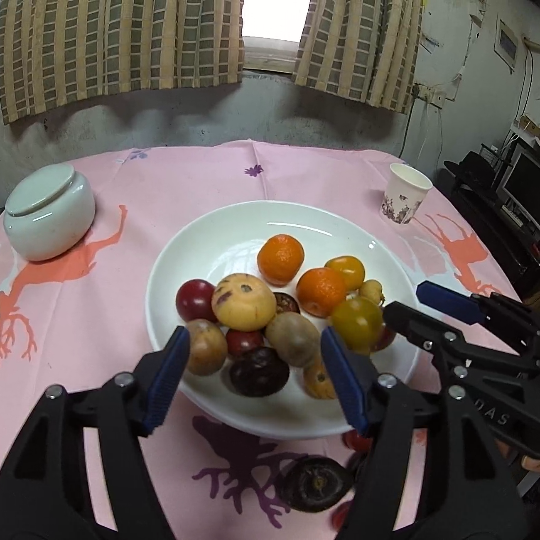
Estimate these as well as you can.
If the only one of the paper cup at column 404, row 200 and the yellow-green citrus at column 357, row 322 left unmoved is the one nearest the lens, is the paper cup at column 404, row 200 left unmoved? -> no
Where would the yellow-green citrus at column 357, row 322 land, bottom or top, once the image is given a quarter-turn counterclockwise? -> top
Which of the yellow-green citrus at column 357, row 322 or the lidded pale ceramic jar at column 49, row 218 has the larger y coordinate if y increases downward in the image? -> the yellow-green citrus
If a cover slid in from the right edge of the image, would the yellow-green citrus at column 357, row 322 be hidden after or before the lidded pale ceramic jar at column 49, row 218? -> before
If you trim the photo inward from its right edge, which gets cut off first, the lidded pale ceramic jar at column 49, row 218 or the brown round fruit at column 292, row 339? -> the brown round fruit
